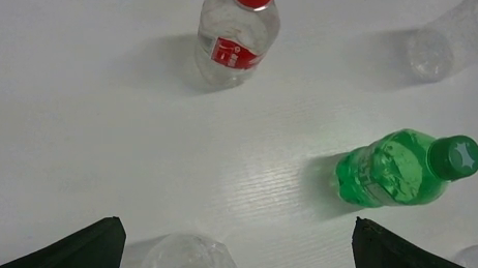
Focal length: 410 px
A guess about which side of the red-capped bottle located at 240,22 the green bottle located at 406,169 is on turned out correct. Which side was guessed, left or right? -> right
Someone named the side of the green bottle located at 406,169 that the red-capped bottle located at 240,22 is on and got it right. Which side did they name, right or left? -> left
